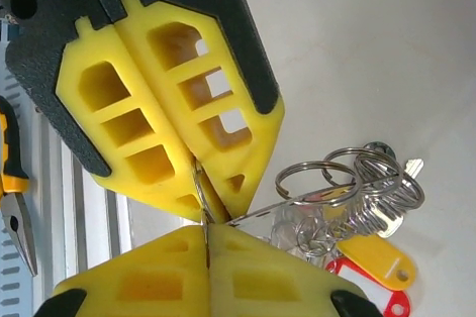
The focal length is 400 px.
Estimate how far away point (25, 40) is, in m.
0.087
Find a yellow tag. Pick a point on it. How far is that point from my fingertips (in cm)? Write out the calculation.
Where the fingertips would meet: at (208, 245), depth ~ 9.4 cm
Yellow tag: at (377, 257), depth ~ 22.8 cm
Forward = object depth - fingertip depth = 22.8 - 9.4 = 13.4 cm
Right of the fingertips ~ 9.9 cm
Down from the fingertips ~ 5.5 cm
Distance = sqrt(forward**2 + right**2 + down**2) = sqrt(13.4**2 + 9.9**2 + 5.5**2) = 17.5 cm
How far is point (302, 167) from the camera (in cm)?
26.1
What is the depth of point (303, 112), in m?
0.275
